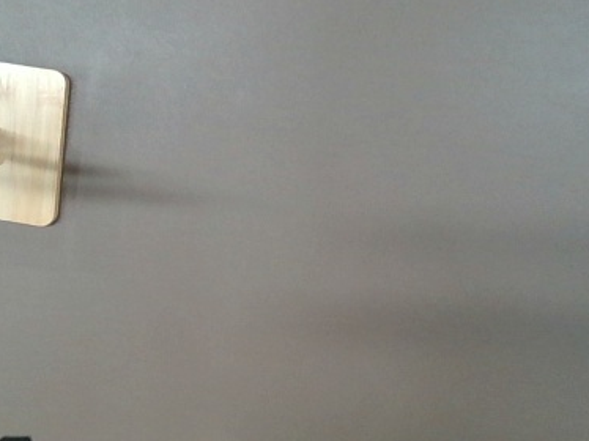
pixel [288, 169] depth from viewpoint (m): 0.63
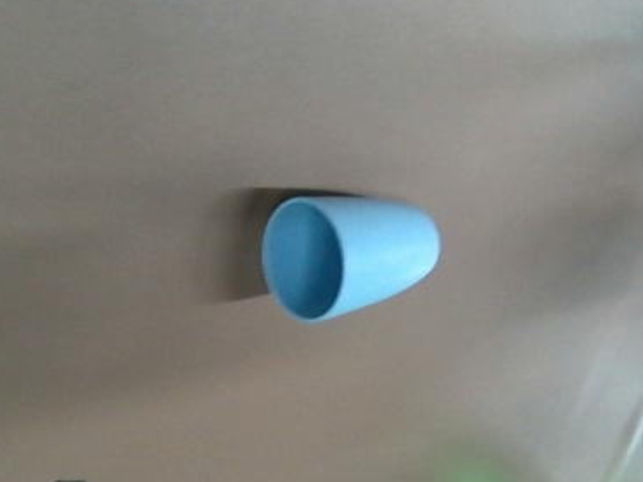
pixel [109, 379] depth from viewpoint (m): 0.41
